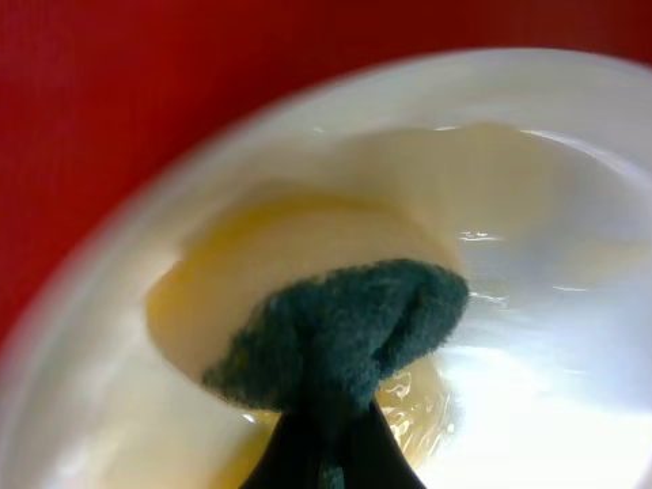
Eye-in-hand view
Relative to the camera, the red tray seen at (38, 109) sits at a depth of 2.9 inches.
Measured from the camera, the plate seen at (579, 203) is 4.0 inches away.
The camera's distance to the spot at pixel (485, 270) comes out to 4.0 inches.
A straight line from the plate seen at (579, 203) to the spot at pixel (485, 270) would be 1.1 inches long.
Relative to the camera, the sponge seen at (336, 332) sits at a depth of 3.4 inches.
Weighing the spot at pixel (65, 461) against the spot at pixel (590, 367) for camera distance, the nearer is the spot at pixel (65, 461).
